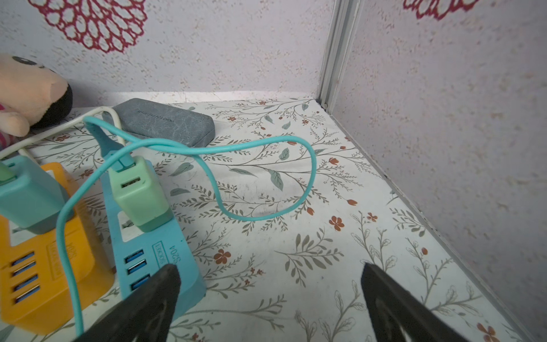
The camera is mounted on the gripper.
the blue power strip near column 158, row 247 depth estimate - 16.0cm
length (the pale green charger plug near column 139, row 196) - 5.2cm
